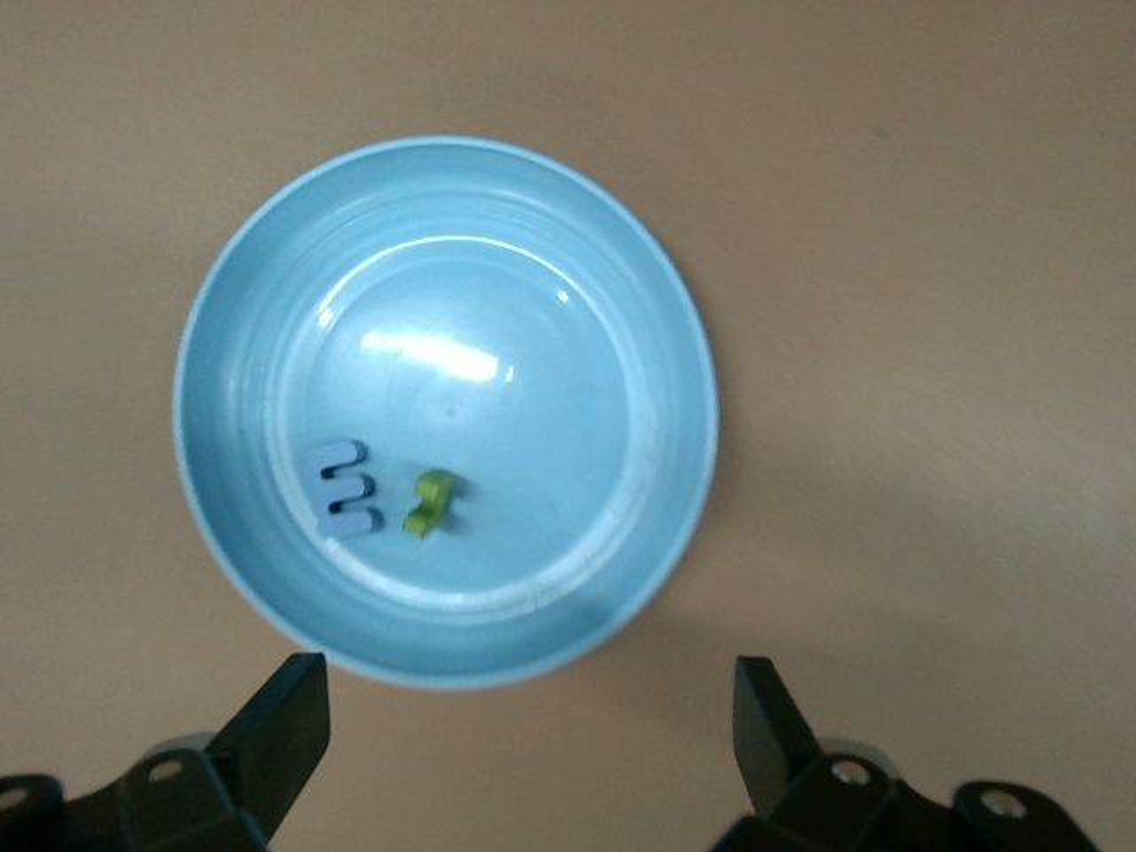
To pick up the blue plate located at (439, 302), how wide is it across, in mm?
I'd say 196mm.
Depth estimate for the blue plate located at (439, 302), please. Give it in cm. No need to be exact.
It's 26cm away.
